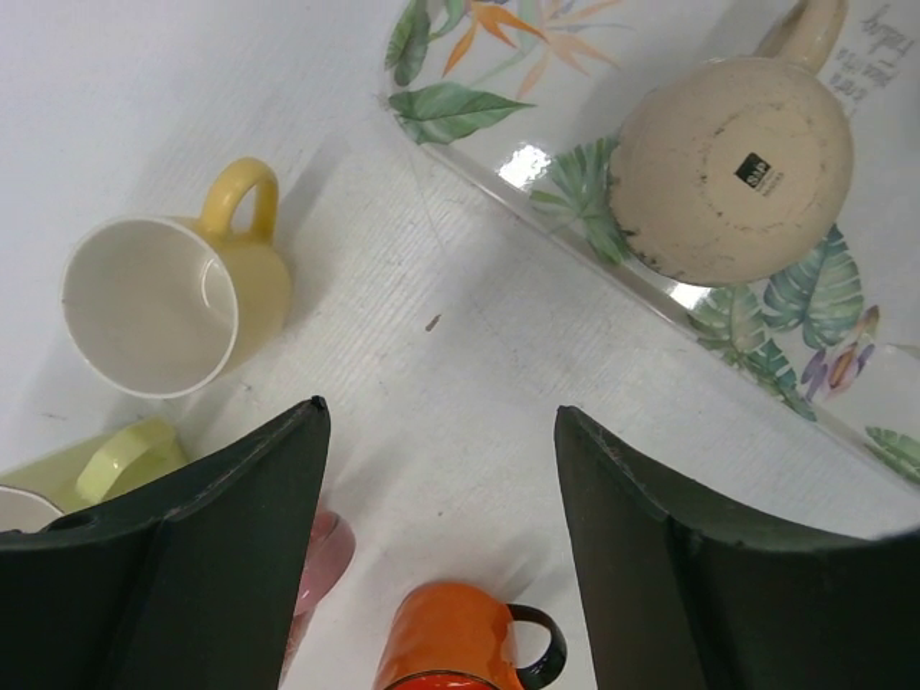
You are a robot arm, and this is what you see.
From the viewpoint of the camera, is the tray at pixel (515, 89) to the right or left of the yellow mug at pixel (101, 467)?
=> Right.
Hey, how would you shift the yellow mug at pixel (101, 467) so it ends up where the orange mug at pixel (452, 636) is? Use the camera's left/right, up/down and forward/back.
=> 6.4 inches to the right, 4.2 inches down, 2.2 inches forward.
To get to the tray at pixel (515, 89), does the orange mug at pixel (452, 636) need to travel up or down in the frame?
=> Up.
